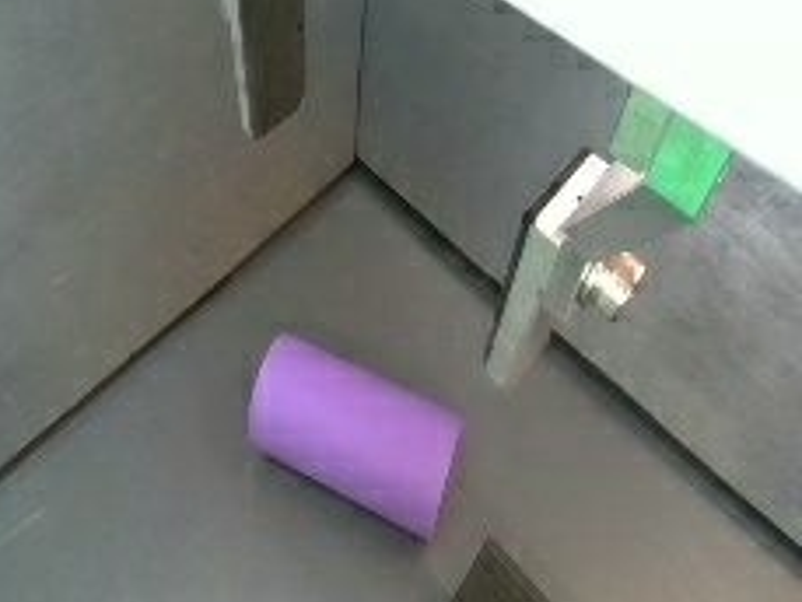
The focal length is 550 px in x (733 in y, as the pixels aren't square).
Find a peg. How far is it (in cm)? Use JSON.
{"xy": [355, 439], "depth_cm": 26.4}
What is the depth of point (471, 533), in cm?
28.8
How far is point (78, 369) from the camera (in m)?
0.316
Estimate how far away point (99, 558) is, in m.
0.283
